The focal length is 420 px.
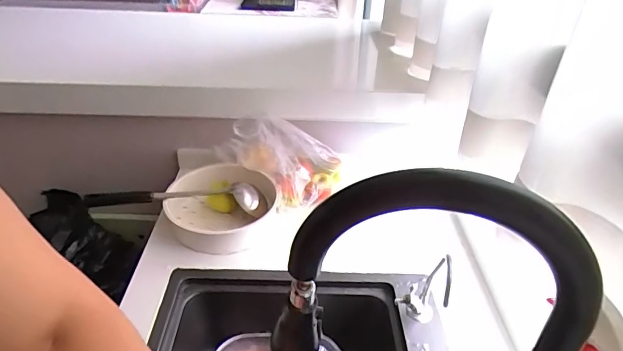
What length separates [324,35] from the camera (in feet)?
4.429

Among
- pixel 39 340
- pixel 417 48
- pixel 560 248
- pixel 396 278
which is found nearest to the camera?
pixel 560 248

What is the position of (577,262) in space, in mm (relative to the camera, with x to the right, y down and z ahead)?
(174, 57, 277)

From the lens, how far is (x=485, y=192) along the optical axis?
26.1 cm

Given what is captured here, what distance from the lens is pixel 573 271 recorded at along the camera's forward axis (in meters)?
0.282

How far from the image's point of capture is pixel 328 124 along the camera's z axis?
36.23 inches

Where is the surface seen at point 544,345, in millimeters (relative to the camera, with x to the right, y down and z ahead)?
(179, 130, 325)

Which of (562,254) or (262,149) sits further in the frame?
(262,149)

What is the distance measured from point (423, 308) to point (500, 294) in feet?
0.402

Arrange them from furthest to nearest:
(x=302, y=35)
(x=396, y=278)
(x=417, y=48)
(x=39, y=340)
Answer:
(x=302, y=35) > (x=417, y=48) > (x=396, y=278) > (x=39, y=340)

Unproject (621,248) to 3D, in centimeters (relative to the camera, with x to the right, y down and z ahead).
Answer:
(30.0, 7.1, 41.0)

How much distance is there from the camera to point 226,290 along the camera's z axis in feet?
2.496

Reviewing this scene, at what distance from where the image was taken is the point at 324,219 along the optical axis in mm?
304

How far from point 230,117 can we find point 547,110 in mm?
618

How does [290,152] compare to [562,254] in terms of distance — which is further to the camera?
[290,152]

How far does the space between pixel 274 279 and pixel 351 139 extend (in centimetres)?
35.7

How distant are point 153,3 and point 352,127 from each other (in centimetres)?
141.9

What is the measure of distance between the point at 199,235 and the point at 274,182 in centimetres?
18.7

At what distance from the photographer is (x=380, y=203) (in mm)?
275

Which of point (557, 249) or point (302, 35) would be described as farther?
point (302, 35)

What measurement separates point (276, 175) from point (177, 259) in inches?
9.85

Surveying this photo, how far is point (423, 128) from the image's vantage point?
853 mm

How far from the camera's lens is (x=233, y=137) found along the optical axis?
0.877 m
